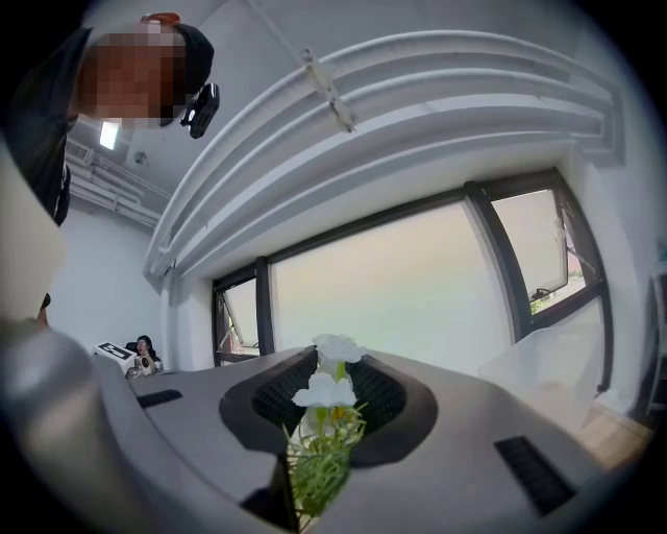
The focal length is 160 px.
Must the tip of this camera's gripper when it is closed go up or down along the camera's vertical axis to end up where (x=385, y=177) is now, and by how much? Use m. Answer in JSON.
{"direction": "up", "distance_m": 0.464}

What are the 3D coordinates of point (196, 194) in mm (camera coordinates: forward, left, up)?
(731, 850, 449)

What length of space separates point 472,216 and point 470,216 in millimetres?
12

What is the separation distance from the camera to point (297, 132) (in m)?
0.561

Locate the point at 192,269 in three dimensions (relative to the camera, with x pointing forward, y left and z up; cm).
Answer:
(138.4, 156.7, -2.1)

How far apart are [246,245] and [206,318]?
3.480ft

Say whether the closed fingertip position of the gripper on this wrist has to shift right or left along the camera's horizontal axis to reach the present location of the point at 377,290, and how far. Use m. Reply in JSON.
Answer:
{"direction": "right", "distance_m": 0.252}

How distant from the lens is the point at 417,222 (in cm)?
84.9

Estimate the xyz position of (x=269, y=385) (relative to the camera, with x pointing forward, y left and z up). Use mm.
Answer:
(61, 31, -55)

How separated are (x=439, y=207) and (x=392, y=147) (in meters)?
0.435

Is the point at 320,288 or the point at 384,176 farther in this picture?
the point at 320,288

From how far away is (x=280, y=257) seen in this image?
1194mm

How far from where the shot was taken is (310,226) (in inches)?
37.59

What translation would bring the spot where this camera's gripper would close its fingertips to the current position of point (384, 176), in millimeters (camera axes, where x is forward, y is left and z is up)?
(540, -231, 469)

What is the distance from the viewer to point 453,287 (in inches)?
27.76

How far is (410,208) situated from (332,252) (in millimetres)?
558

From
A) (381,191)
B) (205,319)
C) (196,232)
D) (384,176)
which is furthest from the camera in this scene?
(205,319)

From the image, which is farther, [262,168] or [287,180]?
[287,180]

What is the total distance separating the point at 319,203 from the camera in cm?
77.6

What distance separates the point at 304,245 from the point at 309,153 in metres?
0.593

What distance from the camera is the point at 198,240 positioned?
1.093 m

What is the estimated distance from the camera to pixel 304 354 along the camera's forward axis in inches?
3.78

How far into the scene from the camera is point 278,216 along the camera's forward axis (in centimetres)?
89.5

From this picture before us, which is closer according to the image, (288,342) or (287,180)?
(287,180)

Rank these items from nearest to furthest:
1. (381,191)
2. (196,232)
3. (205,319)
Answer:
(381,191), (196,232), (205,319)

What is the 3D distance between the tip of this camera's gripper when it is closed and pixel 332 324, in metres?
0.904

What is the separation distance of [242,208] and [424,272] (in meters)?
1.176
